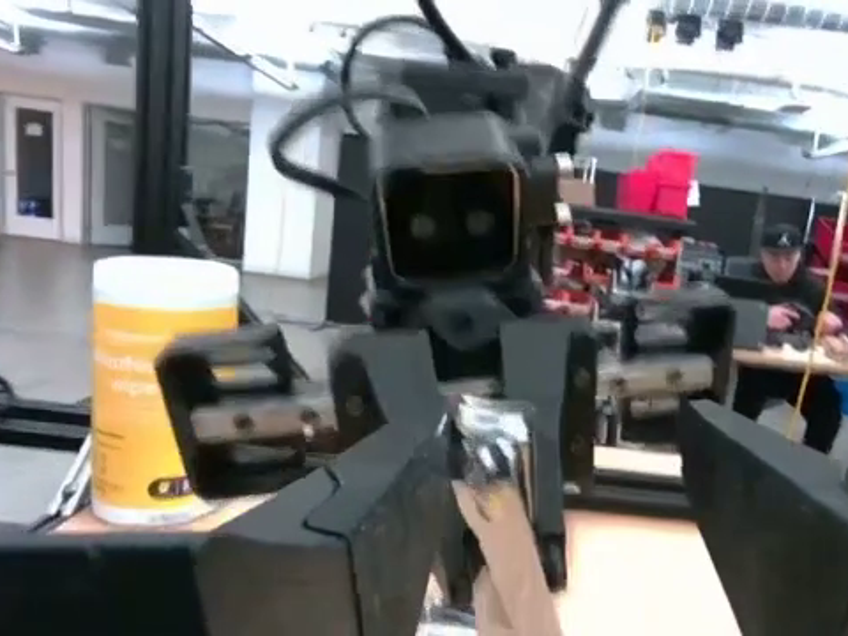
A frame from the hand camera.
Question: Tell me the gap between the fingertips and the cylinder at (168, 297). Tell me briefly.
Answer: Roughly 16.8 in.

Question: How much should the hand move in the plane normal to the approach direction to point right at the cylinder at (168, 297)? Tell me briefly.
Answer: You'd move 10.7 in to the left and 3.2 in down.

